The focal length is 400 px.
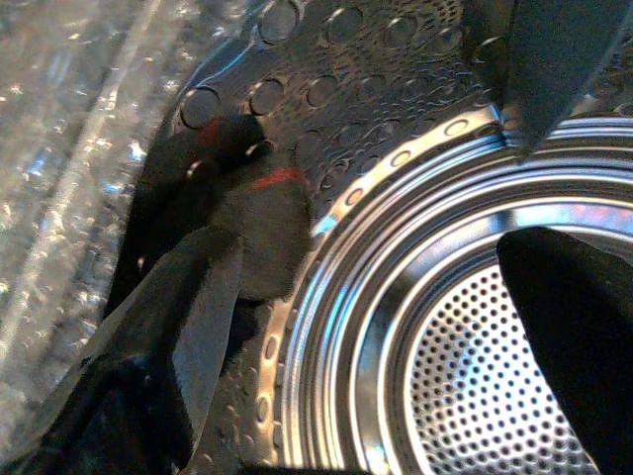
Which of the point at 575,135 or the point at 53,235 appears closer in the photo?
the point at 53,235

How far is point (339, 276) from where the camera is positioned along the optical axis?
473 mm

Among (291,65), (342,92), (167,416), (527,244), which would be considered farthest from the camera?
(342,92)

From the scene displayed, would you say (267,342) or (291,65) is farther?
(267,342)

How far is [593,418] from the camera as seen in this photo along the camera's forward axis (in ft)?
0.232

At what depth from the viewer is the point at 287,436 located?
1.471 feet

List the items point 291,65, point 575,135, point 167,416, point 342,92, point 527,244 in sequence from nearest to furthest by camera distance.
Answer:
point 167,416 → point 527,244 → point 291,65 → point 342,92 → point 575,135

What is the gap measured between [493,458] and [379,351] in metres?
0.171

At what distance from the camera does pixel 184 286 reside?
0.069 meters

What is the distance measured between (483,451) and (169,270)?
506 mm

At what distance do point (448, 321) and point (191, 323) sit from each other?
1.566 feet

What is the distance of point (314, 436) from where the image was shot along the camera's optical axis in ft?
1.493

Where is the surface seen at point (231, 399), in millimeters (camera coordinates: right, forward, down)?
(-86, 416, 174)

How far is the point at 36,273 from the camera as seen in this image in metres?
0.112

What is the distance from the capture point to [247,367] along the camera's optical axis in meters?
0.433

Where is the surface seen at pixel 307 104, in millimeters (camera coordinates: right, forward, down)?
(-6, 313, -100)

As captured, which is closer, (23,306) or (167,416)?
(167,416)

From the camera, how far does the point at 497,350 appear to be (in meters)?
0.473

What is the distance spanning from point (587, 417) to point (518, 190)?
452mm

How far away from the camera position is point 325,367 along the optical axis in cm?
47.3

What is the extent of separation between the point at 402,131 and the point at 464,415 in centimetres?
33.7

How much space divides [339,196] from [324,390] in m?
0.228

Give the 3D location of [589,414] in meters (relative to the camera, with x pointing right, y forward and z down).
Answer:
(0.050, 0.072, 0.033)
